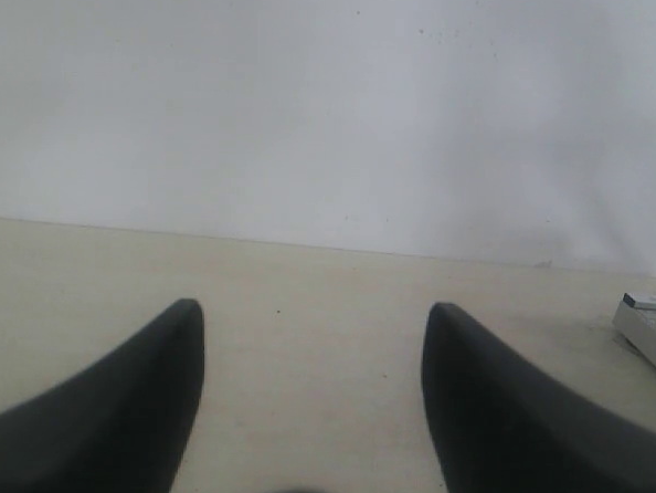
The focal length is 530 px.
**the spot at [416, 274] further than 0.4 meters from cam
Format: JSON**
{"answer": true}

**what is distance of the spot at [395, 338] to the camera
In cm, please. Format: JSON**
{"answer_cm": 54.1}

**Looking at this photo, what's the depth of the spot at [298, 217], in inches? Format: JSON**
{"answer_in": 26.8}

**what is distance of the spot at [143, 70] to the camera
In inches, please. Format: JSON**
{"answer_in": 23.3}

